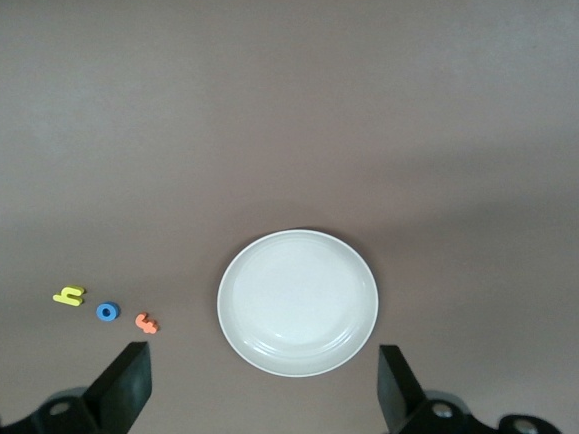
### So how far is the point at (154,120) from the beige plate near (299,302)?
284 mm

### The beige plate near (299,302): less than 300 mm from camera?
No

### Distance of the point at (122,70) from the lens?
436 mm

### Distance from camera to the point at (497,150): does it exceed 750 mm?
No

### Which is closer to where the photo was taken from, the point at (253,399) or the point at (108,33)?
The point at (108,33)

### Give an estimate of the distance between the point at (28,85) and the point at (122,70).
110 mm

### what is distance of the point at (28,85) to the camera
439 mm

